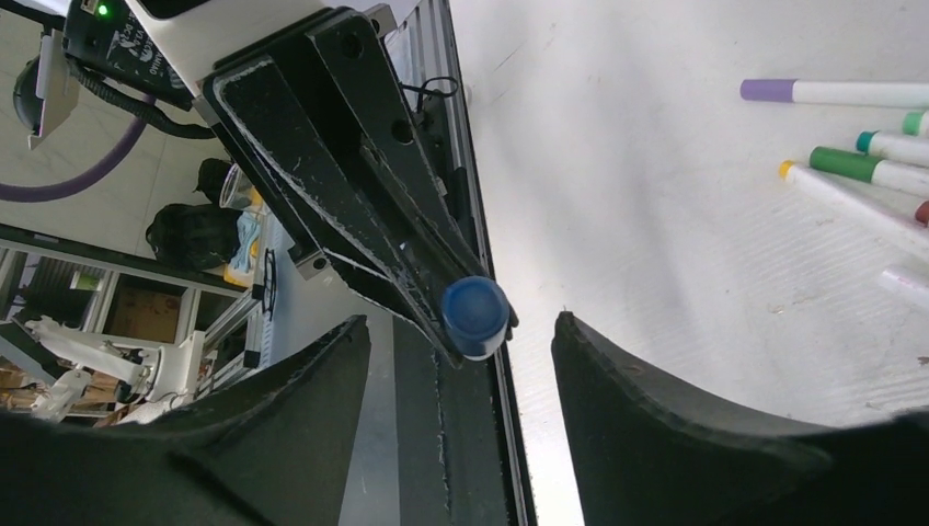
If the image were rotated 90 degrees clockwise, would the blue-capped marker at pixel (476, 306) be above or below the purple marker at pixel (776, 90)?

above

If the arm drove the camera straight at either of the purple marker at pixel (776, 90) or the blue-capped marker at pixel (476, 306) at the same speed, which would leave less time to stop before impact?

the blue-capped marker

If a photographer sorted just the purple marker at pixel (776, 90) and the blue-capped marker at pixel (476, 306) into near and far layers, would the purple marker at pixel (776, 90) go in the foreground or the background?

the background

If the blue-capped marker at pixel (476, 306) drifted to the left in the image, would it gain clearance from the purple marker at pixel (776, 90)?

yes

